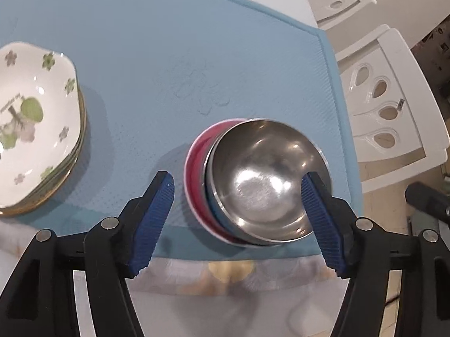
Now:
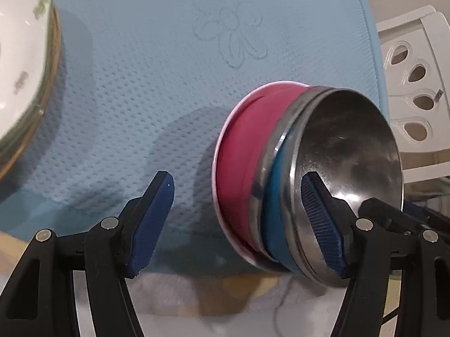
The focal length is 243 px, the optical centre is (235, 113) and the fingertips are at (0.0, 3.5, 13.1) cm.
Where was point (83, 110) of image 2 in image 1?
[104, 150]
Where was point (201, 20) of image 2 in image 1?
[177, 83]
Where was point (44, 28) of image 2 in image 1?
[76, 100]
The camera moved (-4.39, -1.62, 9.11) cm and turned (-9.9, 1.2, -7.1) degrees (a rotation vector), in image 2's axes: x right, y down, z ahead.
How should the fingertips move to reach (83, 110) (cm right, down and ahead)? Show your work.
Match in image 1: (104, 150)
Lens distortion: too large to triangulate
Depth ≈ 15.5 cm
Right of the camera ≈ -11.3 cm
Down from the camera ≈ -0.2 cm
Offset = (right, down, depth) - fingertips = (-11.3, -0.2, 15.5) - (0.0, 3.5, 13.1) = (-11.3, -3.7, 2.4) cm
Between the fingers? no
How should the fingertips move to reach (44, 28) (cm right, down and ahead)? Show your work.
Match in image 1: (76, 100)
Lens distortion: too large to triangulate
Depth ≈ 11.2 cm
Right of the camera ≈ -12.1 cm
Down from the camera ≈ -5.4 cm
Offset = (right, down, depth) - fingertips = (-12.1, -5.4, 11.2) - (0.0, 3.5, 13.1) = (-12.1, -8.9, -1.9) cm
Between the fingers? no
